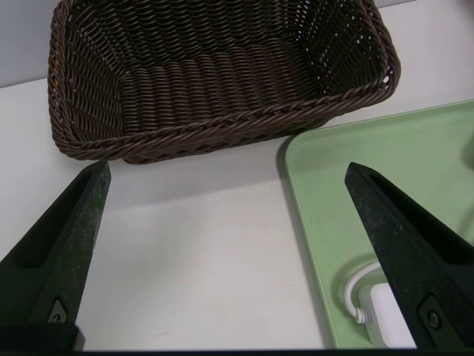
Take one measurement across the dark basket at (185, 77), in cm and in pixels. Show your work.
Actual span ~ 30.0 cm
Edge pixels: (48, 81), (397, 81)
Span in the image = 397 - 48 = 349 px
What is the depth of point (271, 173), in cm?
34.0
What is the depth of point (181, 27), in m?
0.373
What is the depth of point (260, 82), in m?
0.375
